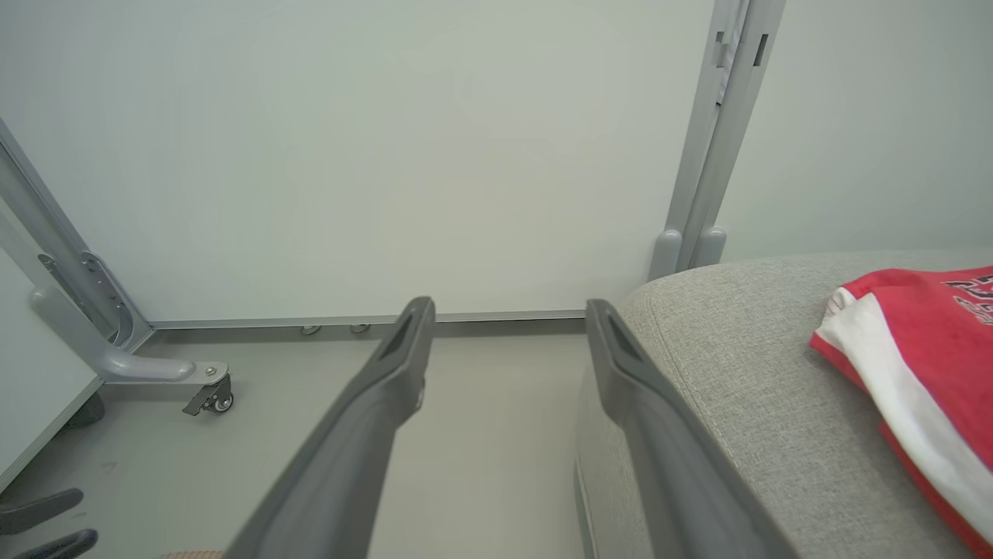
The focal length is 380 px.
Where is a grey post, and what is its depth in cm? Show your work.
Pixel: (721, 116)
Edges: (686, 132), (741, 146)
Size in pixels = √((741 - 686)² + (146 - 132)²) = 57 px
Actual size ≈ 7.9 cm
Depth = focal length · actual size / size in pixels = 380 · 7.9 / 57 = 52.7 cm
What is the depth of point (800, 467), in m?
0.183
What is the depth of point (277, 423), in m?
0.603
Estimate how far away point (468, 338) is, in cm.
73.8
